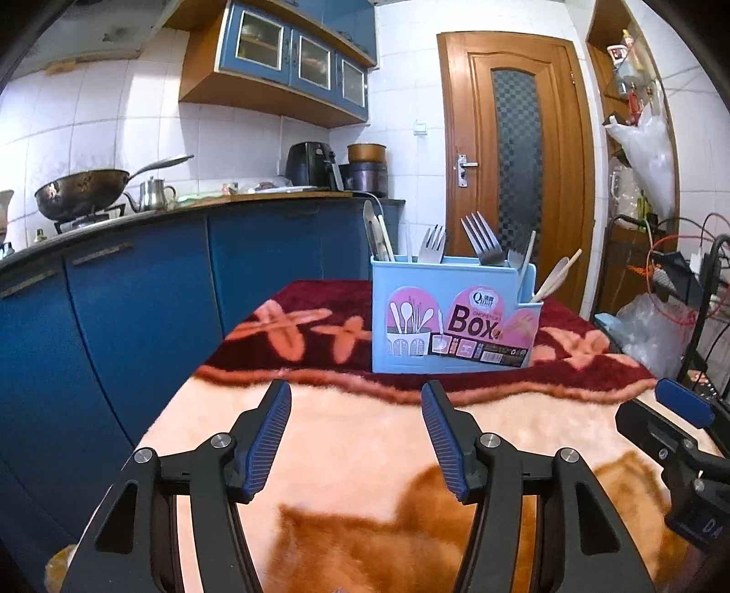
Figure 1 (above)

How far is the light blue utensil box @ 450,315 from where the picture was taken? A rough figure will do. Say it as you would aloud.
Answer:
Ten inches
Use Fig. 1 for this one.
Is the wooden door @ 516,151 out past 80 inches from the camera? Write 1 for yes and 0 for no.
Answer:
0
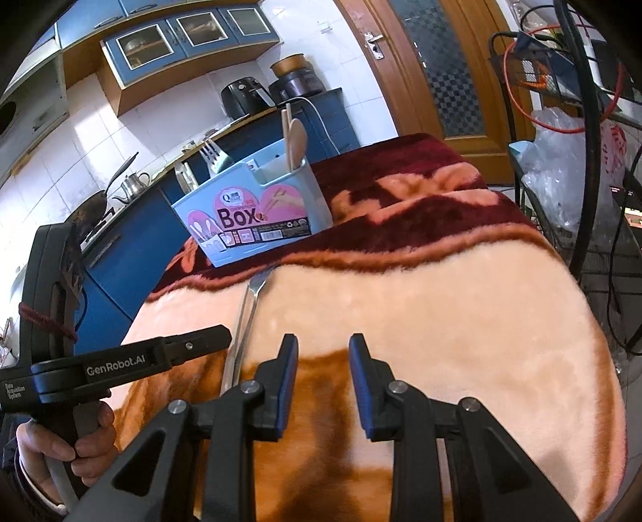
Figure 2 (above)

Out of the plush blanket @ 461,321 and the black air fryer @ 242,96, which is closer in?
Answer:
The plush blanket
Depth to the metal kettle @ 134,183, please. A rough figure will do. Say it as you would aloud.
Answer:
Thirty-four inches
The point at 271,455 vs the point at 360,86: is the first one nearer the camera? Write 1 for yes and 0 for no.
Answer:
1
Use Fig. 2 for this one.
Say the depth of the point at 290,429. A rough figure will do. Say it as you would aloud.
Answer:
Five inches
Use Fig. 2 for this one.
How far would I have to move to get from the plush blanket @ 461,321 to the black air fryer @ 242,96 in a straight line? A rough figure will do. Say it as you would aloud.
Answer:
Fifty-five inches
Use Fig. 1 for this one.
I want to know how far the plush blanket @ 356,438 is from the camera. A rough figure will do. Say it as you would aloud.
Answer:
Eight inches
